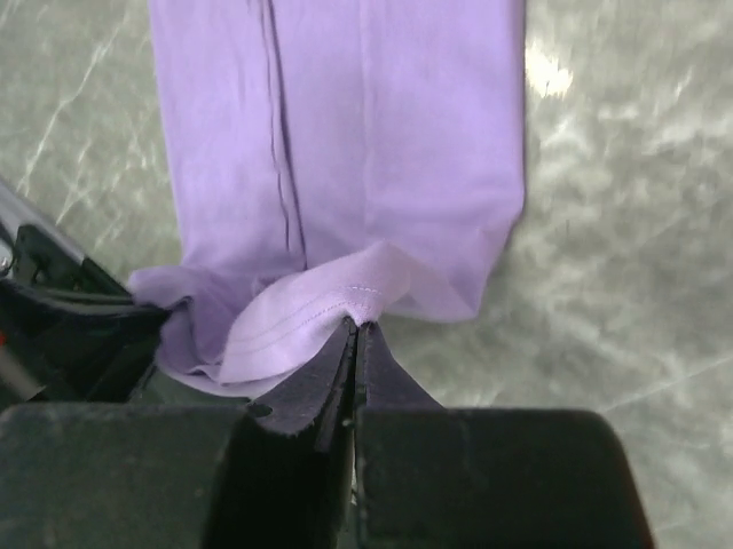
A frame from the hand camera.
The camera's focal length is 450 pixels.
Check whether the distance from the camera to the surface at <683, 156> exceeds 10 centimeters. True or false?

True

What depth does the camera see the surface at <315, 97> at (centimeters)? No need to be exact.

It's about 29 centimeters away.

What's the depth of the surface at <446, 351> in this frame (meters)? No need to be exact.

About 0.29 meters.

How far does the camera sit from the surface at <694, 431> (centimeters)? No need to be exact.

That's 24 centimeters.

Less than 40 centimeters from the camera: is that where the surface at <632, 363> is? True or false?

True

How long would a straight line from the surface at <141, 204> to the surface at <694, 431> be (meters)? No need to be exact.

Just about 0.42 meters.

